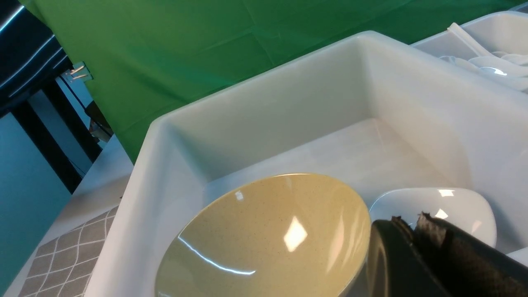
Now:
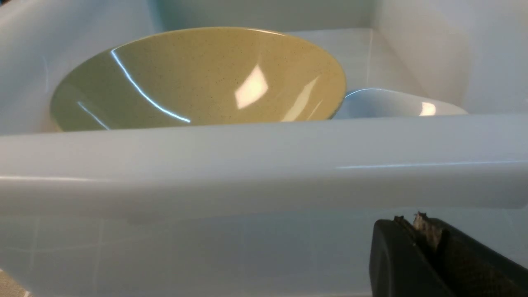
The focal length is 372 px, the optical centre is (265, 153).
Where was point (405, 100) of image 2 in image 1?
[423, 194]
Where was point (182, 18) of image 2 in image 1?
[217, 163]
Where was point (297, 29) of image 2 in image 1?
[311, 139]
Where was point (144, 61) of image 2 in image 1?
[205, 230]
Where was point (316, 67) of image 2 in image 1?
[340, 197]
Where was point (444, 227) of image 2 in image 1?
on the gripper
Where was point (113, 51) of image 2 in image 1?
[179, 236]
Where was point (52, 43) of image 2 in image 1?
[143, 253]
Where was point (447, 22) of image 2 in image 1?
[433, 117]
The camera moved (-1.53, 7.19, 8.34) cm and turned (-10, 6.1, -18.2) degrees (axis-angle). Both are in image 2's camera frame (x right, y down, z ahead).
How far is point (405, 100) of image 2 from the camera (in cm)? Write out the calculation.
Match in image 1: (423, 194)
Lens distortion: small
Without the rotation = (423, 194) rotated by (10, -6.1, 18.2) degrees = (367, 168)
Parallax in y = 168 - 100 = 68 px
Pixels from centre = 168 - 153 = 15 px
Depth = (focal length * move down - pixels from centre * move ahead) / parallax = (372 * 7.19 - 15 * 8.34) / 68 = (2674.68 - 125.1) / 68 = 2549.58 / 68 = 37.5 cm
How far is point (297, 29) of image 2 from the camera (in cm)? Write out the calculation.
Match in image 1: (311, 139)
Lens distortion: small
Without the rotation = (311, 139) rotated by (10, -6.1, 18.2) degrees = (285, 83)
Parallax in y = 83 - 29 = 54 px
Pixels from centre = 83 - 153 = -70 px
Depth = (focal length * move down - pixels from centre * move ahead) / parallax = (372 * 7.19 - (-70) * 8.34) / 54 = (2674.68 - (-583.8)) / 54 = 3258.48 / 54 = 60.3 cm
